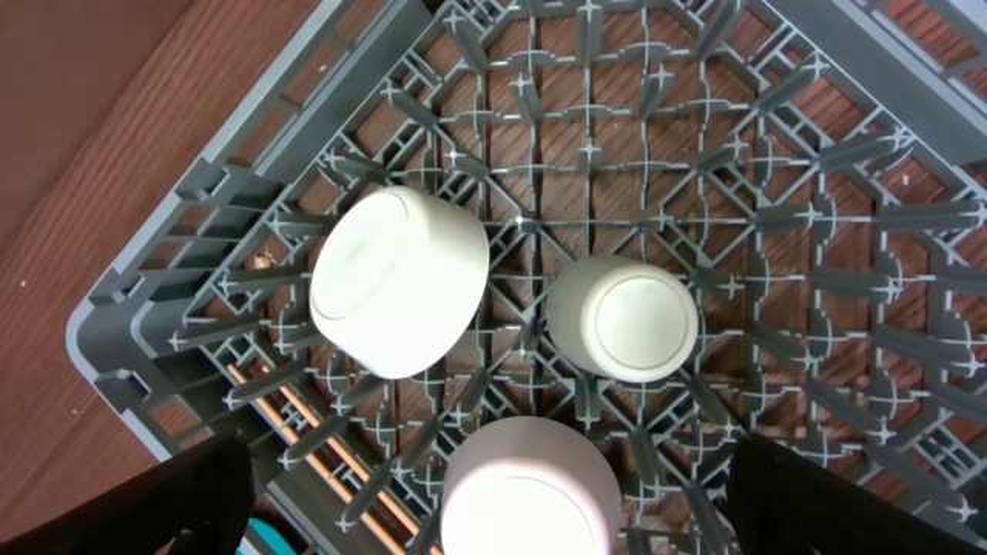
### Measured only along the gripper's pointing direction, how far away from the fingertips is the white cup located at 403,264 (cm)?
About 16.9cm.

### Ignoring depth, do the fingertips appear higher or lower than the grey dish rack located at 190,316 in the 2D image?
Lower.

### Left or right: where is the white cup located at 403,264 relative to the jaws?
Left.

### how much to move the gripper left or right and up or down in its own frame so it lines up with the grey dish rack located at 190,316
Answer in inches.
Left: 9.6in and down: 5.0in.

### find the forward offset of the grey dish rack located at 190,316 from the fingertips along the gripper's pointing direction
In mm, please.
About 280mm.

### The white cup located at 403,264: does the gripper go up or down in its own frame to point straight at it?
Down.

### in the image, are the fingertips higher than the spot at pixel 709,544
Yes.

